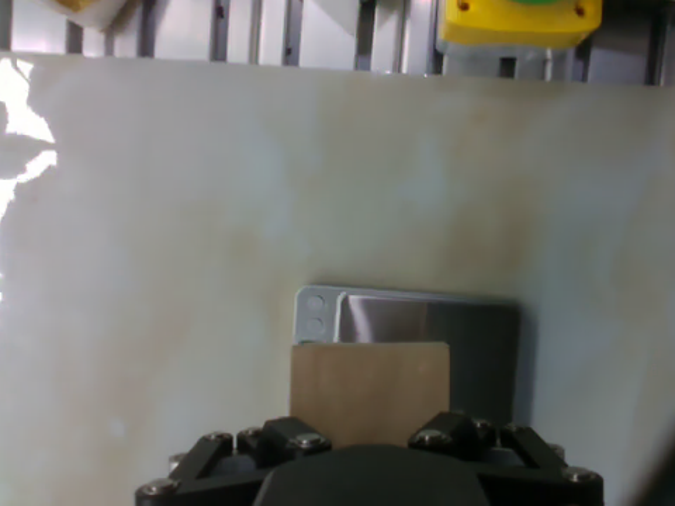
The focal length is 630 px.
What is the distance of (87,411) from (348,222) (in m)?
0.186

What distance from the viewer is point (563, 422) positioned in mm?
361

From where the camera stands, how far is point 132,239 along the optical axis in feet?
1.213

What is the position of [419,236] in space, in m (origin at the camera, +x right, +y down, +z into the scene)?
(0.047, -0.009, 0.358)

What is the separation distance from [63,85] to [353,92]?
160mm

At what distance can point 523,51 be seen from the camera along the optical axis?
329 millimetres

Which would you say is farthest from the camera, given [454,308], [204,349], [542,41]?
[204,349]

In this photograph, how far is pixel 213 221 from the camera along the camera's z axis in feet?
1.200

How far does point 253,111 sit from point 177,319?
0.126m

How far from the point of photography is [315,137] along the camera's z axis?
35.7cm

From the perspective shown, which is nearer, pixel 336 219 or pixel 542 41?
pixel 542 41

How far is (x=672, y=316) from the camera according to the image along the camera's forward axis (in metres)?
0.351

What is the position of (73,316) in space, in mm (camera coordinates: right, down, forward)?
(-150, 36, 376)

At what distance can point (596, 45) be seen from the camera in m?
0.345

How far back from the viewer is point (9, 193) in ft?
1.220

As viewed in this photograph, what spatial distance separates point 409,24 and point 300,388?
0.811 feet

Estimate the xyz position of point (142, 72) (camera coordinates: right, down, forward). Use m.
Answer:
(-0.107, -0.100, 0.361)

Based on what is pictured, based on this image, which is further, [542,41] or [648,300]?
[648,300]

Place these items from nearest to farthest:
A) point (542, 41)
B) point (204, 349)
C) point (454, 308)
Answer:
point (542, 41), point (454, 308), point (204, 349)

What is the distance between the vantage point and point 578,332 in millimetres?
356

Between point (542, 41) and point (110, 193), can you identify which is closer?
point (542, 41)

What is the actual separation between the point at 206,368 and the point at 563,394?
20.7cm

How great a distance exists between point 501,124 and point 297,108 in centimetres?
11.4
